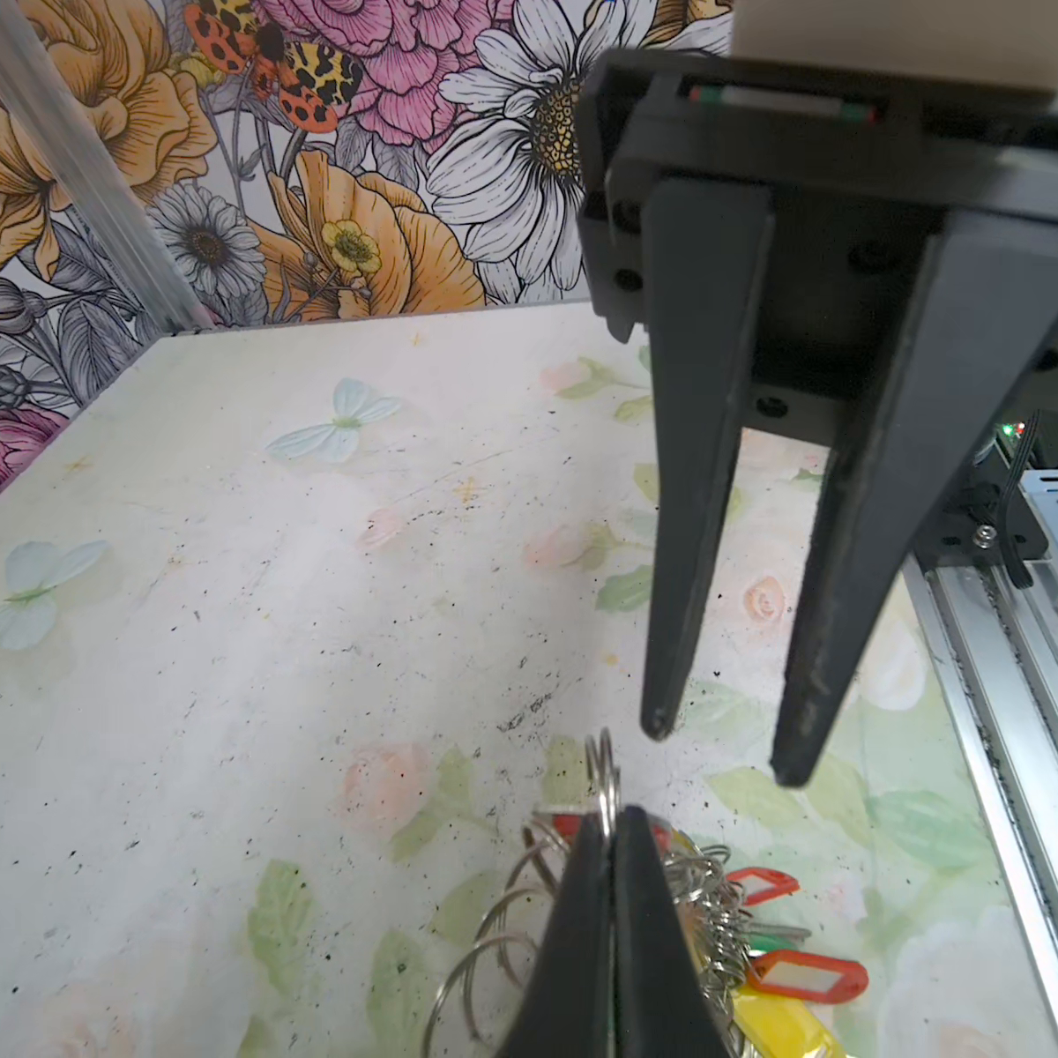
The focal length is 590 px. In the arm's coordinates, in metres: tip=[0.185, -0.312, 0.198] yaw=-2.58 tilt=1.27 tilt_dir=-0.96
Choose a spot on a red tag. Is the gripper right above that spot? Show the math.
Red tag: pixel (797, 975)
Going straight down, the gripper lands at: (682, 1031)
Offset right in the image ≈ 0.046 m
Offset up in the image ≈ 0.015 m
Image right, in the arm's axes = (cos(yaw), sin(yaw)) = (cos(-2.58), sin(-2.58)) = (-0.846, -0.533)
Image up, in the arm's axes = (-sin(yaw), cos(yaw)) = (0.533, -0.846)
Move = offset right · image right + offset up · image up = 0.046 · (-0.846, -0.533) + 0.015 · (0.533, -0.846) = (-0.031, -0.037) m
New position = tip + move = (0.185, -0.312) + (-0.031, -0.037) = (0.154, -0.349) m
Distance to move = √((-0.031)² + (-0.037)²) = 0.048 m
Lined up (within 0.02 m)? 0.048 ≥ 0.02, so no
